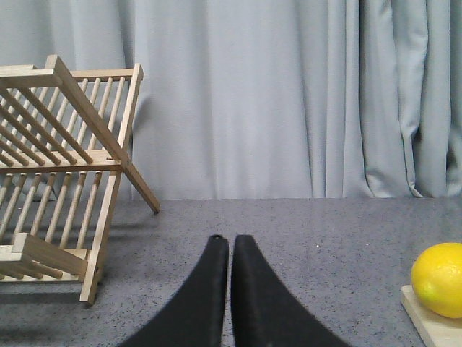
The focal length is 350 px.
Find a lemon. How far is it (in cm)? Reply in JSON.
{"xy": [437, 269], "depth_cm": 33.2}
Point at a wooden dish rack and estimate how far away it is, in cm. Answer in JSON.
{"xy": [65, 137], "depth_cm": 43.3}
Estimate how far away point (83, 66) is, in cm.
68.9
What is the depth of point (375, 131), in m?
0.675
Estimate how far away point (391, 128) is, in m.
0.657
